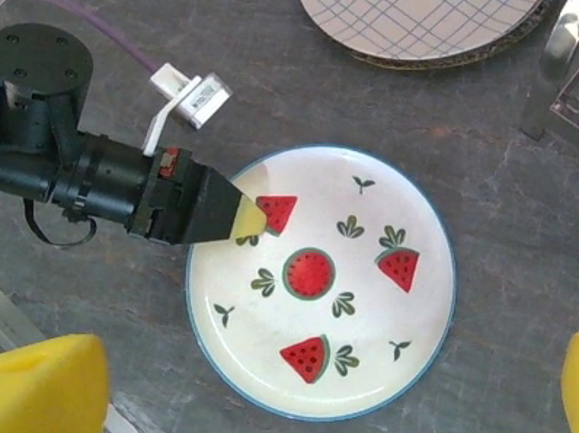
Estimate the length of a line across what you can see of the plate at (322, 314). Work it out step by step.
True size ≈ 21.6 cm
Edges: (254, 401), (392, 169)
Size in pixels = √((392 − 254)² + (401 − 169)²) = 270 px
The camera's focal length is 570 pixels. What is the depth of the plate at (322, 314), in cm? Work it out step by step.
Depth = focal length × true size ÷ size in pixels = 570 × 21.6 ÷ 270 = 45.6 cm
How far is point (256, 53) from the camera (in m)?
0.592
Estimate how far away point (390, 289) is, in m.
0.461
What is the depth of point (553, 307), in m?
0.443
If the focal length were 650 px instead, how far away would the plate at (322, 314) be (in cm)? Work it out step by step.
Depth = focal length × true size ÷ size in pixels = 650 × 21.6 ÷ 270 = 52.0 cm
